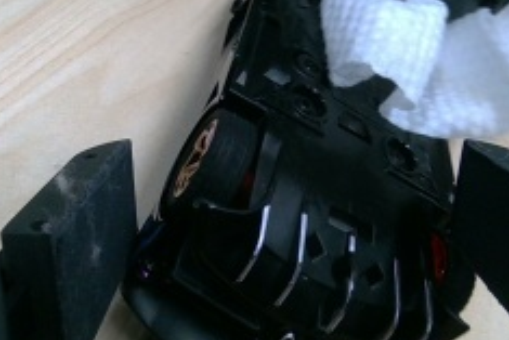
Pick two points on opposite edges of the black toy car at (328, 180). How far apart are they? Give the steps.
Actual span ≈ 5.2 cm
Endpoints: (195, 126), (448, 230)
Span in pixels = √((448 − 195)² + (230 − 126)²) = 274 px
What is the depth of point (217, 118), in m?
0.09
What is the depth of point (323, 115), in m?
0.10
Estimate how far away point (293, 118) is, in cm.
9.1
